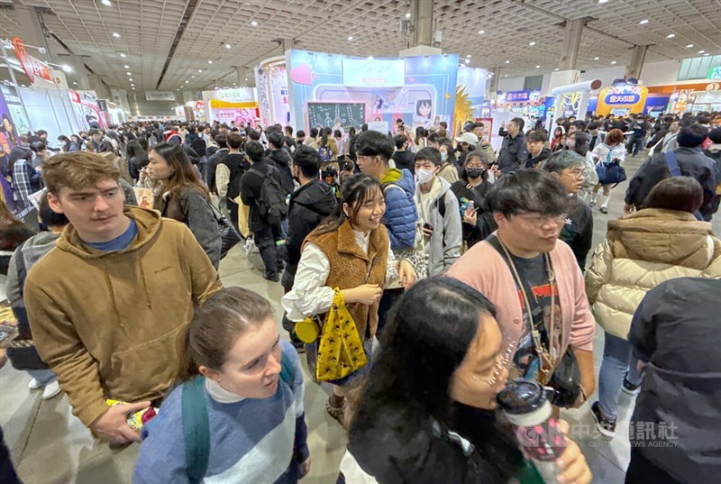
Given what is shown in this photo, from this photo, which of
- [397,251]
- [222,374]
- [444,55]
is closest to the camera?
[222,374]

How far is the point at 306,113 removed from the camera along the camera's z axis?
32.0 ft

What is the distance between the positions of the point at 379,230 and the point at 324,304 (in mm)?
541

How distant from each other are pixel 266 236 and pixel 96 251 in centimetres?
273

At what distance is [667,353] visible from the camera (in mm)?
1088

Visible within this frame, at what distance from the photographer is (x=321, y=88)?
389 inches

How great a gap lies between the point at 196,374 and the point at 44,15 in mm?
16473

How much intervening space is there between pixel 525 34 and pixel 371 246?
19.2m

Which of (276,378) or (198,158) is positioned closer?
(276,378)

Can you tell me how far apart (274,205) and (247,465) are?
287 centimetres

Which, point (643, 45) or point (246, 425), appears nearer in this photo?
point (246, 425)

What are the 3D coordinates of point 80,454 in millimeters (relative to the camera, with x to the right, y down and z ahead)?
(-1768, 1344, 2059)

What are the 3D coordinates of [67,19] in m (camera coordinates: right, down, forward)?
(-10.38, -7.88, 11.53)

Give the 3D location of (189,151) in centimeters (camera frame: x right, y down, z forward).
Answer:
(-327, -172, 623)

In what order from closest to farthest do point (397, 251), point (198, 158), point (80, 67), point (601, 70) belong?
point (397, 251) → point (198, 158) → point (80, 67) → point (601, 70)

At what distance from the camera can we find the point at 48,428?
2.23 meters

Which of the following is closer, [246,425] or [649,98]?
[246,425]

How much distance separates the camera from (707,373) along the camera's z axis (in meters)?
0.98

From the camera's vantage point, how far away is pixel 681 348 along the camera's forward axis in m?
1.04

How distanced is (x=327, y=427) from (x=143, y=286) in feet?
5.13

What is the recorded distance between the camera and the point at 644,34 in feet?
52.1

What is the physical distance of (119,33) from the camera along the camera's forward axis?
538 inches

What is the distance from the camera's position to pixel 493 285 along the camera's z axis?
134 cm
